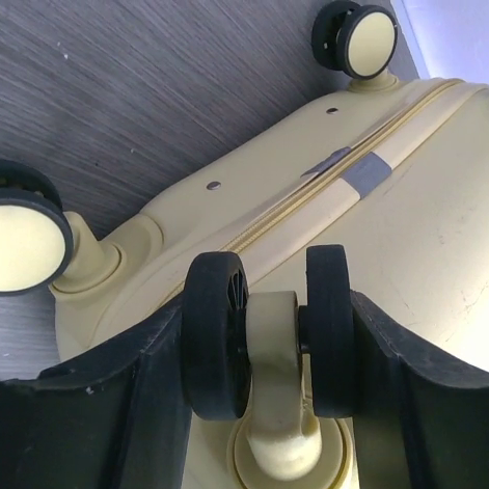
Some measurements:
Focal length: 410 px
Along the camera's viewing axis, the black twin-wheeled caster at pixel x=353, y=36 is 0.333m out.
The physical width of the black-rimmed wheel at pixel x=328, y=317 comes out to 0.013m.
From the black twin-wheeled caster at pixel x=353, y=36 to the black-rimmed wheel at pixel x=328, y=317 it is 0.297m.
